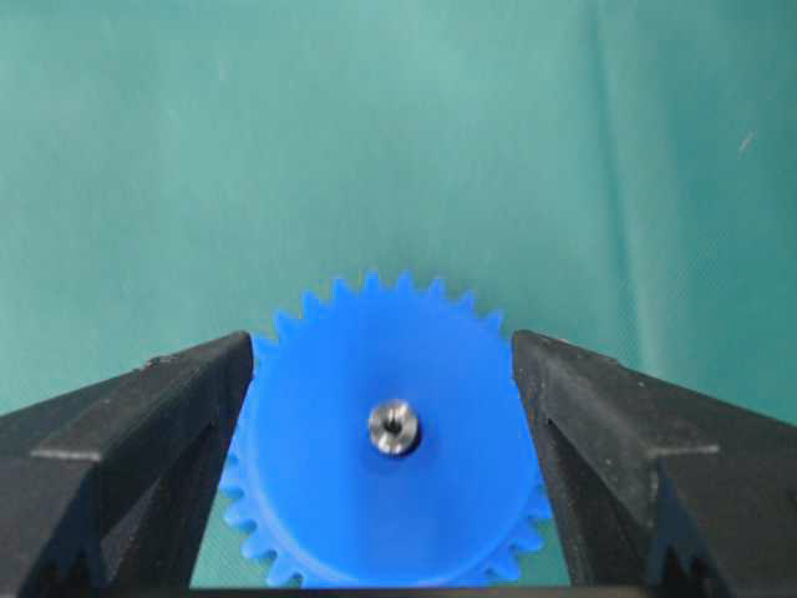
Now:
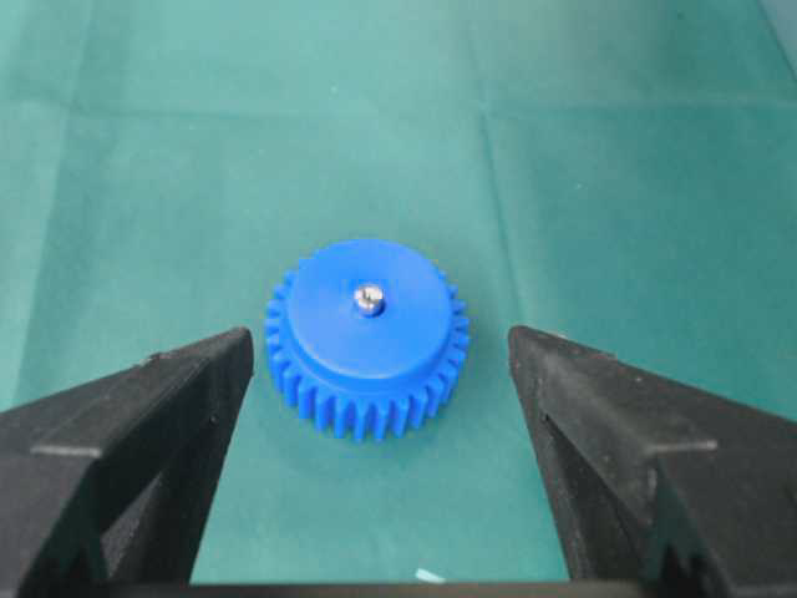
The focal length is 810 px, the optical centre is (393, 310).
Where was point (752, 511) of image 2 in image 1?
on the gripper
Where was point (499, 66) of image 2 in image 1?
out of view
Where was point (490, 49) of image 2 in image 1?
out of view
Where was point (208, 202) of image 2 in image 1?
[117, 175]
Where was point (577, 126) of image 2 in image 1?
[743, 17]
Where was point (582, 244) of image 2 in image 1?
[748, 253]
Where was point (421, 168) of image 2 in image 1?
[482, 106]
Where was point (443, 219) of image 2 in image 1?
[519, 208]
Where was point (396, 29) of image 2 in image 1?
out of view
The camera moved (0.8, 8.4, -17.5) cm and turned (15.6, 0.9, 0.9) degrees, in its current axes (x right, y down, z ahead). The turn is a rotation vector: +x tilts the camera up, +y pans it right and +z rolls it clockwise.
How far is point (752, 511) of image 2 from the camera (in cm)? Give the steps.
Same point in image 1: it moves with the camera, so can't triangulate
Depth ≈ 7.7 cm
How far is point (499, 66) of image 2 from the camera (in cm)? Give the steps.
Same point in image 1: out of view, so can't triangulate
Depth ≈ 50.0 cm
